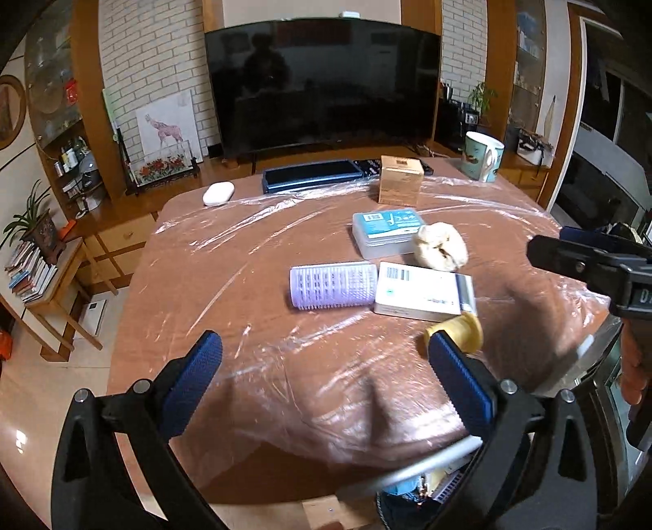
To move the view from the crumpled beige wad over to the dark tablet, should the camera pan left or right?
left
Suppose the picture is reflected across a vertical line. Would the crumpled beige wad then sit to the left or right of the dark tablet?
left
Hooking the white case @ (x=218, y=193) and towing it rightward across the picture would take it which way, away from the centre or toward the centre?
toward the centre
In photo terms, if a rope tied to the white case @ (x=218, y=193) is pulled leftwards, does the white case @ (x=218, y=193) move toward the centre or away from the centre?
away from the centre
